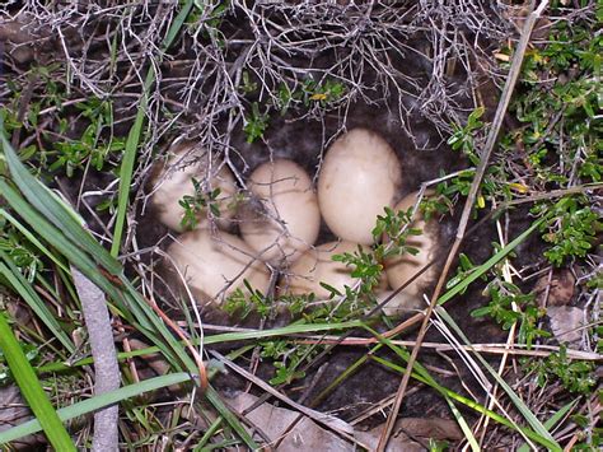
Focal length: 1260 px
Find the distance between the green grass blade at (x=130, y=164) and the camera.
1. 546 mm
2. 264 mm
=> 1
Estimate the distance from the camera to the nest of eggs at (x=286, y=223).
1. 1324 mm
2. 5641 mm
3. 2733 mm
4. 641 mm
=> 4
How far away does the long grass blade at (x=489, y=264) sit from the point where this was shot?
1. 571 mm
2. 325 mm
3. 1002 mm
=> 1
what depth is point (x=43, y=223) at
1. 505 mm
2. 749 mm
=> 1
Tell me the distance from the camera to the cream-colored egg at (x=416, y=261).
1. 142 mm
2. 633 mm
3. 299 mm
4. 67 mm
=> 2
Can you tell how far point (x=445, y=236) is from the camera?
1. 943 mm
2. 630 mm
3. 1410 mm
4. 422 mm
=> 2
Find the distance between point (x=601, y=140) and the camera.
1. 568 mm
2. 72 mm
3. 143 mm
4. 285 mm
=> 1
